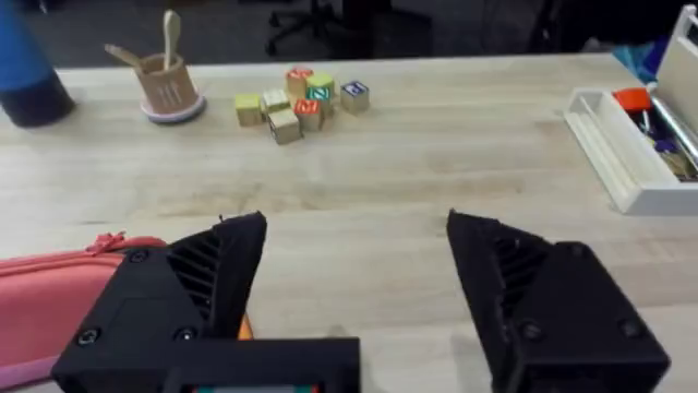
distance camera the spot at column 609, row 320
Approximately 0.108 m.
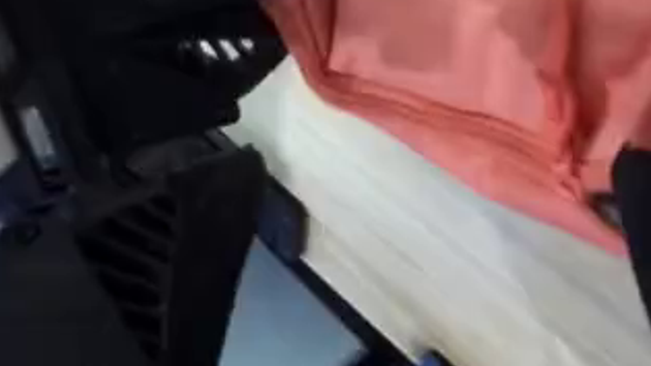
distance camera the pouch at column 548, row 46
Approximately 0.228 m.
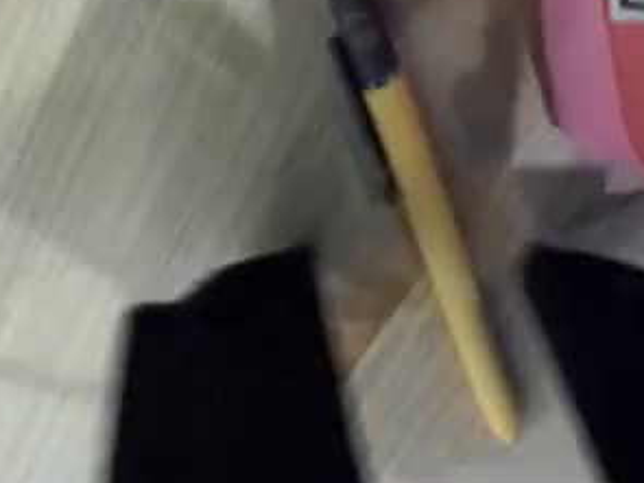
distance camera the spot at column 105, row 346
Approximately 0.212 m.
